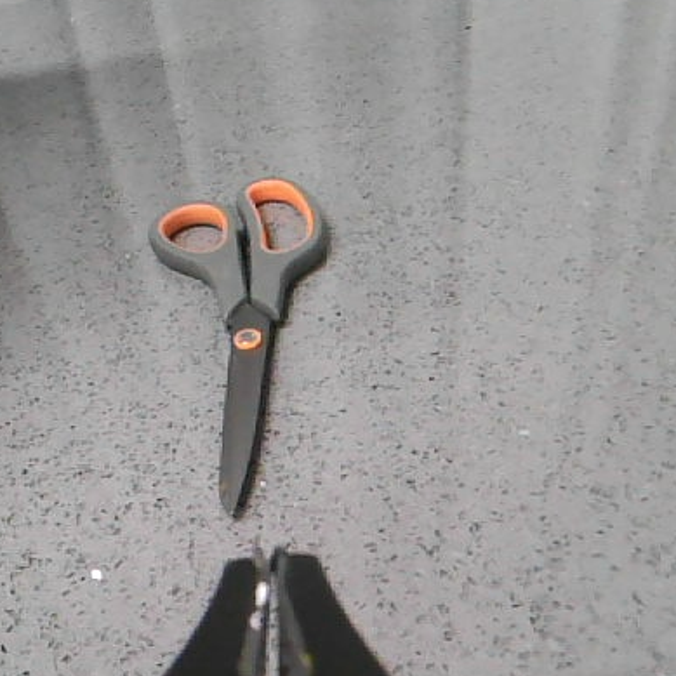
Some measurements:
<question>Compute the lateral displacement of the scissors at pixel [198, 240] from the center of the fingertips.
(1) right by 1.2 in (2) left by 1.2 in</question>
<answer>2</answer>
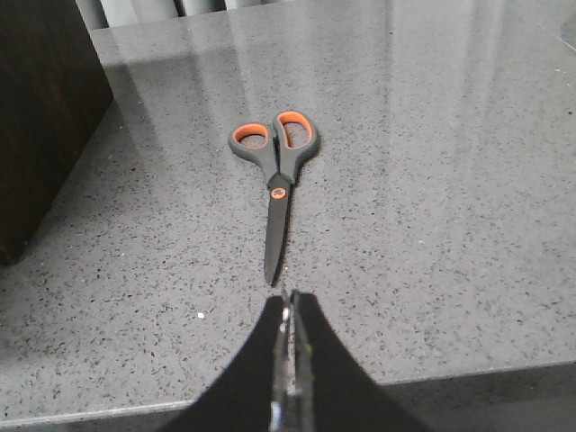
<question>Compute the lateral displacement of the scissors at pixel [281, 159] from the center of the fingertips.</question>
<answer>Left by 0.2 in</answer>
